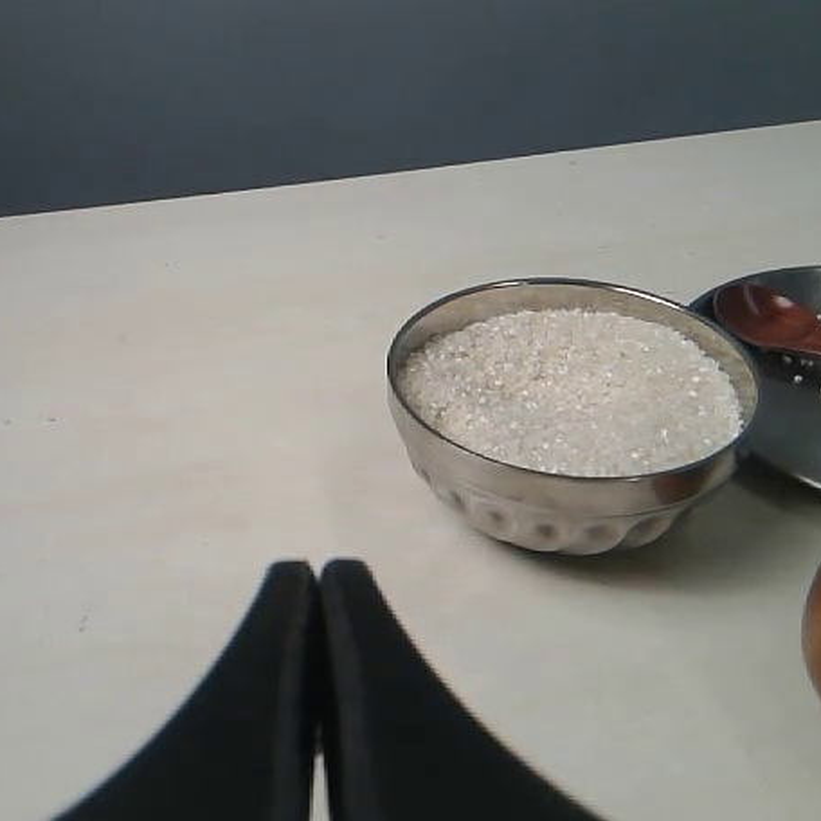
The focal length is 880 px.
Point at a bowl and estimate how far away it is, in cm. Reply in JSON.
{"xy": [539, 512], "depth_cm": 29.2}
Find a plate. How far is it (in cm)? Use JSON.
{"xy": [820, 424], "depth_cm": 39.7}
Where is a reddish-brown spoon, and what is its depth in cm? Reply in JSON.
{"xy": [755, 314], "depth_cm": 44.9}
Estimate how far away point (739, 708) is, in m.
0.284
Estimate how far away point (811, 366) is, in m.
0.425
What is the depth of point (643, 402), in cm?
32.9
